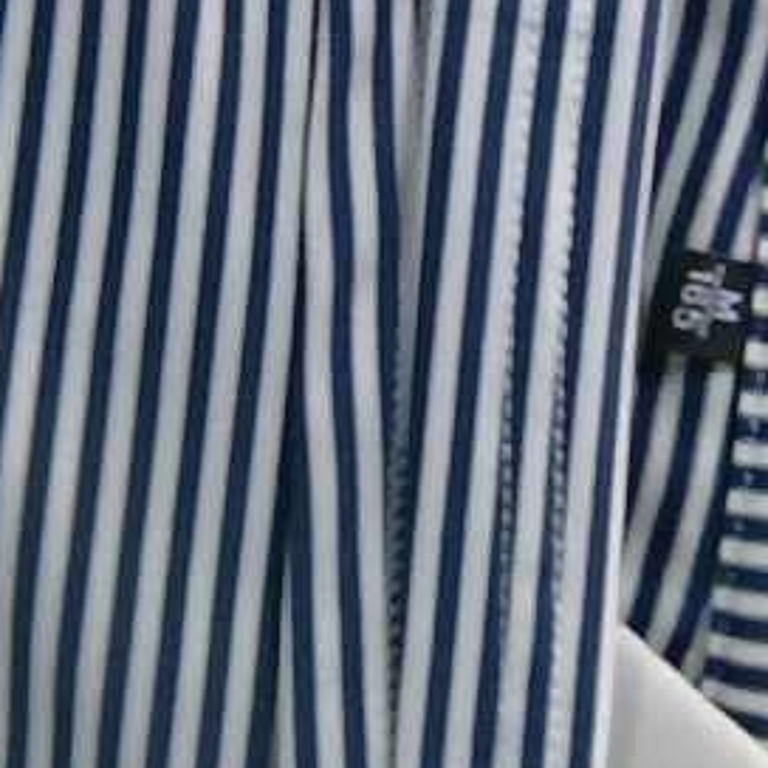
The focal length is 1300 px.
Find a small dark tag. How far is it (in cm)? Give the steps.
Location: (698, 303)
Opposite edges: (693, 354), (713, 254)
Size in the image = √((713 − 693)² + (354 − 254)²) = 102 px
True size ≈ 1.4 cm
Depth = focal length × true size / size in the image = 1300 × 1.4 / 102 = 17.8 cm
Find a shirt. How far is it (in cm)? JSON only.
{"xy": [122, 134], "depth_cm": 16.4}
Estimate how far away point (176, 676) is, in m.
0.164
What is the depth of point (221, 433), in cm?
16.5
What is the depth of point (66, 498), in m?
0.162
